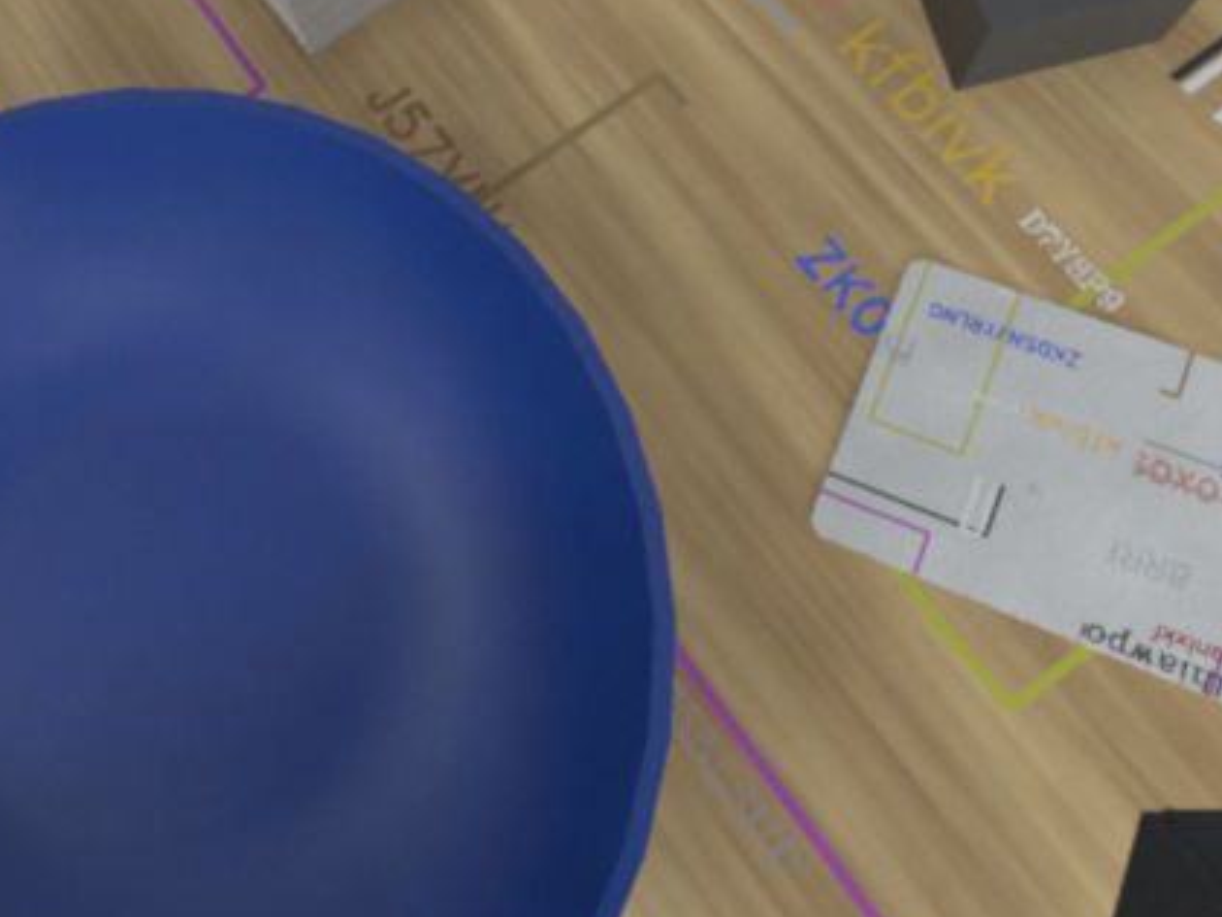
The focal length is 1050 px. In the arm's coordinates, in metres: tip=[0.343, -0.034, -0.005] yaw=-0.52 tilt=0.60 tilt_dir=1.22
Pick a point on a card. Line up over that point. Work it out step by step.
Card: pixel (1127, 496)
Where the gripper would land if it went straight down: (541, 788)
Error right in the picture ≈ 0.097 m
Error up in the picture ≈ 0.046 m
Picture right, in the arm's axes = (cos(yaw), sin(yaw)) = (cos(-0.52), sin(-0.52)) = (0.868, -0.497)
Picture up, in the arm's axes = (-sin(yaw), cos(yaw)) = (0.497, 0.868)
Move = error right × picture right + error up × picture up = 0.097 × (0.868, -0.497) + 0.046 × (0.497, 0.868) = (0.107, -0.008) m
New position = tip + move = (0.343, -0.034) + (0.107, -0.008) = (0.450, -0.042) m
Length of the move = √(0.107² + (-0.008)²) = 0.107 m
Lined up before moving (within 0.02 m)? 0.107 ≥ 0.02, so no
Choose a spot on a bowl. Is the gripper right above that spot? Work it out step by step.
Bowl: pixel (144, 606)
Where the gripper would land if it went straight down: (541, 788)
Error right in the picture ≈ -0.072 m
Error up in the picture ≈ 0.027 m
Picture right, in the arm's axes = (cos(yaw), sin(yaw)) = (cos(-0.52), sin(-0.52)) = (0.868, -0.497)
Picture up, in the arm's axes = (-sin(yaw), cos(yaw)) = (0.497, 0.868)
Move = error right × picture right + error up × picture up = -0.072 × (0.868, -0.497) + 0.027 × (0.497, 0.868) = (-0.049, 0.059) m
New position = tip + move = (0.343, -0.034) + (-0.049, 0.059) = (0.294, 0.025) m
Length of the move = √((-0.049)² + 0.059²) = 0.077 m
Lined up (within 0.02 m)? 0.077 ≥ 0.02, so no
